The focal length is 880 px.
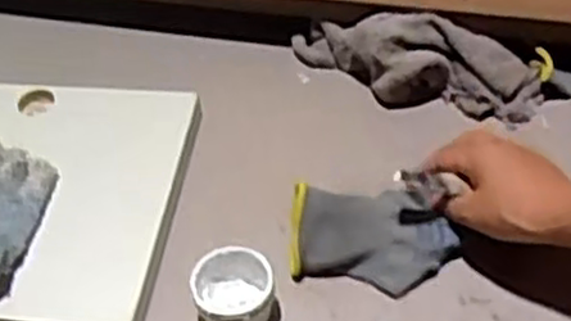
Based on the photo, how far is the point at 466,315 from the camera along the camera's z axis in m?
0.638

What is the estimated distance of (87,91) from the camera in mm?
775

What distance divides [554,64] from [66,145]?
414 mm

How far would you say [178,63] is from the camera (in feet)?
2.708

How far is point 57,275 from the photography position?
2.150ft

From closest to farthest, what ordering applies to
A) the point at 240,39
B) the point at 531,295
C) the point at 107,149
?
the point at 531,295 → the point at 107,149 → the point at 240,39

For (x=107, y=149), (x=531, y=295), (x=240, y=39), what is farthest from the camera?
(x=240, y=39)

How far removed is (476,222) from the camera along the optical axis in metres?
0.637

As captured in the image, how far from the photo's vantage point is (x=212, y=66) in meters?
0.817

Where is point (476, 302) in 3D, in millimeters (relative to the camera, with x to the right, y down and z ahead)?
(137, 102, 644)

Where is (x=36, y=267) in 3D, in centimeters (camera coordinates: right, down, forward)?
(-18.9, 8.1, 65.6)

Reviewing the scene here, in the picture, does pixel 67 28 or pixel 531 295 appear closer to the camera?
pixel 531 295

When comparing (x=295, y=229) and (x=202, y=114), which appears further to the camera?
(x=202, y=114)

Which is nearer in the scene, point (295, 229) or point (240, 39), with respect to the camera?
point (295, 229)

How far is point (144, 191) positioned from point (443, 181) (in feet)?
0.789

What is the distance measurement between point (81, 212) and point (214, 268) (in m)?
0.130

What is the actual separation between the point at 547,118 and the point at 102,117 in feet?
1.232

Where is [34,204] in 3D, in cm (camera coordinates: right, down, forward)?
(-19.8, 3.5, 68.3)

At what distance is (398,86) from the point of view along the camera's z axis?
29.92 inches

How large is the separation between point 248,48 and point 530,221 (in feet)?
1.119

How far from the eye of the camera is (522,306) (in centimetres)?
63.5

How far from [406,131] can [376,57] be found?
0.071 metres

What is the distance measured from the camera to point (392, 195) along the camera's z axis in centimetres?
69.4
